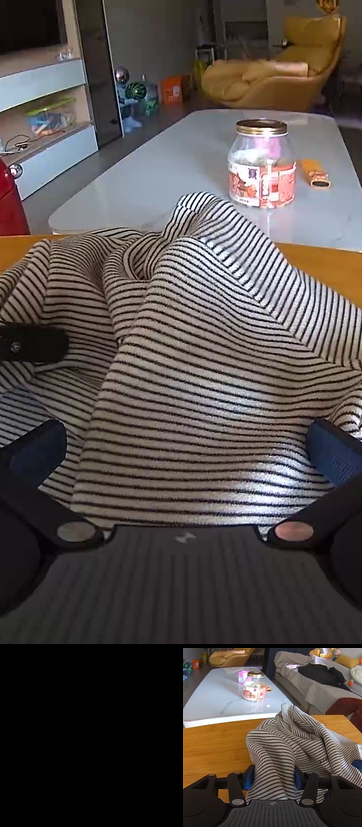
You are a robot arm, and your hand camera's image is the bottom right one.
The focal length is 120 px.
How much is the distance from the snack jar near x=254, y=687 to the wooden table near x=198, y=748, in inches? roughly 17.6 inches
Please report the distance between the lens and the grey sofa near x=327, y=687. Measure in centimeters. I'd estimate 100.2 centimeters.
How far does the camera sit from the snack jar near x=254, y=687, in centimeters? I'd say 54.3 centimeters.
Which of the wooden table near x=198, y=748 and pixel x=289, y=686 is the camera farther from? I think pixel x=289, y=686.
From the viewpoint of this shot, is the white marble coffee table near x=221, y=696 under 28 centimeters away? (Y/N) N
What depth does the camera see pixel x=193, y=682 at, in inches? Roughly 77.0 inches from the viewpoint.
